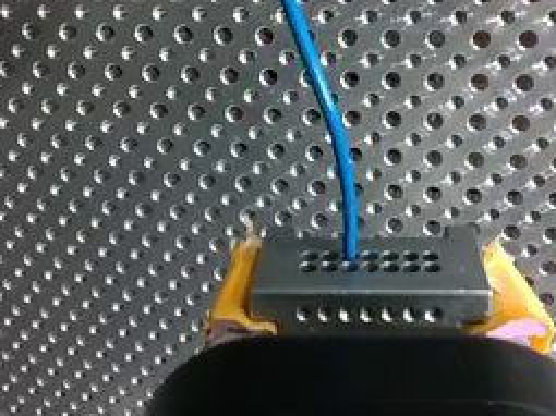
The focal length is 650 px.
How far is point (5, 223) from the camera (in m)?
0.386
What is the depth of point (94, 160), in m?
0.356
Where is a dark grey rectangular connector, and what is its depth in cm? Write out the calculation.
Position in the image: (413, 288)
Endpoints: (253, 284), (484, 278)
Size in the image = √((484 - 253)² + (284 - 278)²) = 231 px
Actual size ≈ 4.2 cm
Depth = focal length · actual size / size in the image = 650 · 4.2 / 231 = 11.8 cm
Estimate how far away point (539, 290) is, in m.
0.347
